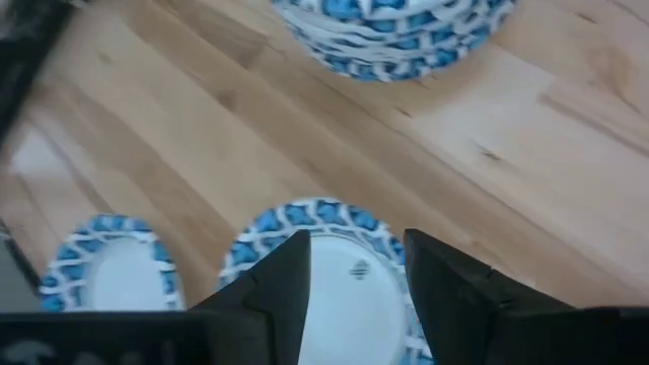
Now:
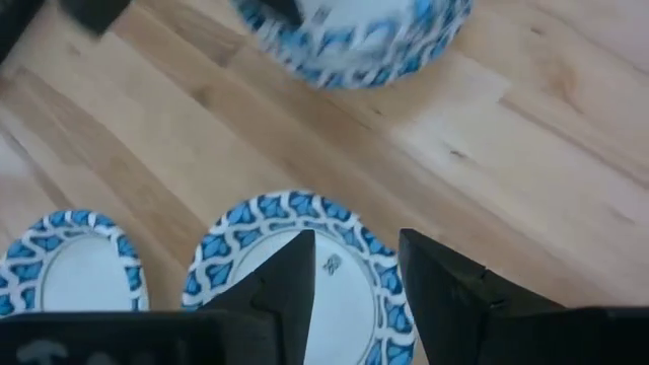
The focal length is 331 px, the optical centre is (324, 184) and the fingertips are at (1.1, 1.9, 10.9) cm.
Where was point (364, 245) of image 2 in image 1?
[391, 254]
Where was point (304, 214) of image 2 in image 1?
[331, 222]
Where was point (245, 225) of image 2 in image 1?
[273, 232]
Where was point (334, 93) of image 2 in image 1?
[359, 94]
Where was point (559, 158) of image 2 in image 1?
[605, 159]
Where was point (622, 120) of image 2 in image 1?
out of view
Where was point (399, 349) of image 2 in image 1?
[427, 361]
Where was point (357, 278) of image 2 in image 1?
[386, 284]
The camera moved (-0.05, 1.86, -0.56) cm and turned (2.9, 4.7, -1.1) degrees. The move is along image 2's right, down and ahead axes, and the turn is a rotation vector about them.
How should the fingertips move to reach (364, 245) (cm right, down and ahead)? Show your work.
Same point in image 1: (391, 254)
Lens distortion: small
Without the rotation = (391, 254) rotated by (-2.9, -4.7, 1.1) degrees = (362, 272)
Disparity in y = 272 - 245 = 27 px
Pixels from centre = 272 - 184 = 88 px
Depth = (focal length × move down - pixels from centre × move ahead) / disparity = (331 × 1.86 - 88 × (-0.56)) / 27 = (615.66 - (-49.28)) / 27 = 664.94 / 27 = 24.6 cm
Right of the camera = (x - centre x) × depth / focal length = (364 - 324) × 24.6 / 331 = 3.0 cm
Down from the camera = (y - centre y) × depth / focal length = (245 - 184) × 24.6 / 331 = 4.5 cm
Offset = (right, down, depth) - fingertips = (3.0, 4.5, 24.6) - (1.1, 1.9, 10.9) = (1.9, 2.6, 13.7) cm
Between the fingers? no
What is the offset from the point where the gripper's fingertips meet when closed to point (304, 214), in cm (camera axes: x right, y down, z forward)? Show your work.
Same point in image 1: (331, 222)
Lens distortion: small
Without the rotation = (331, 222) rotated by (-2.9, -4.7, 1.1) degrees = (303, 239)
Disparity in y = 239 - 214 = 25 px
Pixels from centre = 239 - 184 = 55 px
Depth = (focal length × move down - pixels from centre × move ahead) / disparity = (331 × 1.86 - 55 × (-0.56)) / 25 = (615.66 - (-30.8)) / 25 = 646.46 / 25 = 25.9 cm
Right of the camera = (x - centre x) × depth / focal length = (304 - 324) × 25.9 / 331 = -1.6 cm
Down from the camera = (y - centre y) × depth / focal length = (214 - 184) × 25.9 / 331 = 2.3 cm
Offset = (right, down, depth) - fingertips = (-1.6, 2.3, 25.9) - (1.1, 1.9, 10.9) = (-2.7, 0.4, 15.0) cm
Between the fingers? no
